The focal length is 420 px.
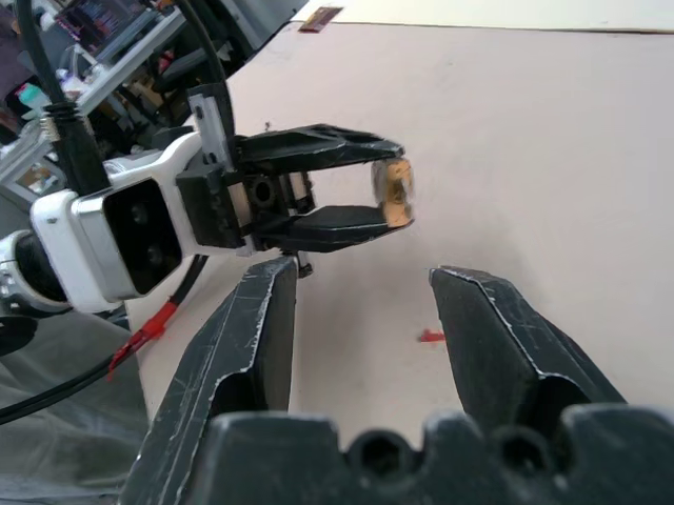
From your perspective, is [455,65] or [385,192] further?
[455,65]

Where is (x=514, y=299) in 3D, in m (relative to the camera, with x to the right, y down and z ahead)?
(0.033, 0.009, 0.075)

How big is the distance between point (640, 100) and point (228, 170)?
0.699 ft

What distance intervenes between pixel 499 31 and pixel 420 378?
0.922 ft

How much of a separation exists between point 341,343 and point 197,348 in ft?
0.53

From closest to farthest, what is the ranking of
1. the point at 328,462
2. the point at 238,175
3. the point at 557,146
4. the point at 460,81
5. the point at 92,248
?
the point at 328,462, the point at 92,248, the point at 238,175, the point at 557,146, the point at 460,81

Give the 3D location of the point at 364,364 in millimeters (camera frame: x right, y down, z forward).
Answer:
(16, 57, 206)

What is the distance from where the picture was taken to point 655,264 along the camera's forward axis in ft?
0.54

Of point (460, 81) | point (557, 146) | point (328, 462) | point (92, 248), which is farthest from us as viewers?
point (460, 81)

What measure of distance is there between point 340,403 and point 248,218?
9.9cm

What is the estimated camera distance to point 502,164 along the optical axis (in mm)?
239

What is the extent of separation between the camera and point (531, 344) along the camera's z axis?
66mm

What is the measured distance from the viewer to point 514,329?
6.9 cm

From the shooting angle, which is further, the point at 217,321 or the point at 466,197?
the point at 466,197

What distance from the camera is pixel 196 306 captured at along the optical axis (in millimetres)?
310

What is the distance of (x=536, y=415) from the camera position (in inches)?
2.55

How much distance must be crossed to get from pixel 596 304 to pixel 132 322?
1.071 feet

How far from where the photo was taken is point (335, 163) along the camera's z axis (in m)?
0.16

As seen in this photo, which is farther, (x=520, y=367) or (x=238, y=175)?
(x=238, y=175)

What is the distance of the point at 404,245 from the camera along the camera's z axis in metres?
0.24

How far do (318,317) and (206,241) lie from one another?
82 mm

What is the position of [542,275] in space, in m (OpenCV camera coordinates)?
(0.095, 0.011, 0.186)

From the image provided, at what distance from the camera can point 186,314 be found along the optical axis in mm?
311
